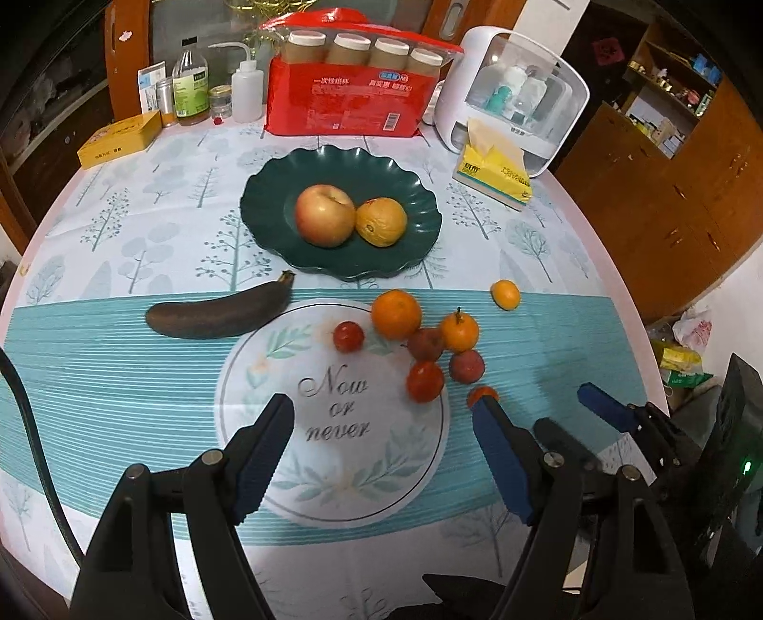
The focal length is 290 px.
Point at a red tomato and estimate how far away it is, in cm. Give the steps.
Pixel: (348, 334)
Endpoints: (333, 337), (364, 337)
Apparent size = 364 - 333 = 31 px
Physical size ≈ 2.6 cm
Depth = focal length · physical size / apparent size = 290 · 2.6 / 31 = 24.3 cm
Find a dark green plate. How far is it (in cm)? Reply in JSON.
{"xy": [366, 177], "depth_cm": 37.7}
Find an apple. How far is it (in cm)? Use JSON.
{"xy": [324, 211], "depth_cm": 25.6}
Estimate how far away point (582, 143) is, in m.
1.447
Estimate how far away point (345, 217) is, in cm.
26.8
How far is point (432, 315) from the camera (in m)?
0.299
